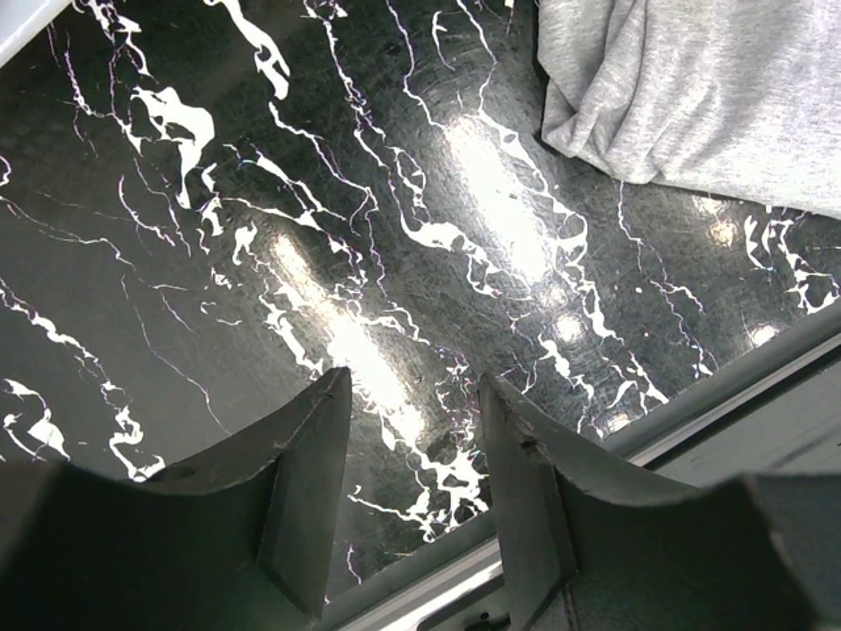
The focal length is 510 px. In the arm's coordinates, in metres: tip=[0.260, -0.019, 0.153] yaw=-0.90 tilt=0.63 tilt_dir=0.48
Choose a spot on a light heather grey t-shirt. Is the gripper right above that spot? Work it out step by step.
Light heather grey t-shirt: pixel (702, 95)
Spot straight below the gripper: (383, 290)
Offset right in the picture ≈ 0.166 m
Offset up in the picture ≈ 0.107 m
Picture right, in the arm's axes = (cos(yaw), sin(yaw)) = (cos(-0.90), sin(-0.90)) = (0.622, -0.783)
Picture up, in the arm's axes = (-sin(yaw), cos(yaw)) = (0.783, 0.622)
Move = offset right * picture right + offset up * picture up = 0.166 * (0.622, -0.783) + 0.107 * (0.783, 0.622) = (0.187, -0.063) m
Goal = tip + move = (0.260, -0.019) + (0.187, -0.063) = (0.447, -0.082) m
Length of the move = sqrt(0.187^2 + (-0.063)^2) = 0.197 m
Lined up (within 0.02 m)? 0.197 >= 0.02, so no
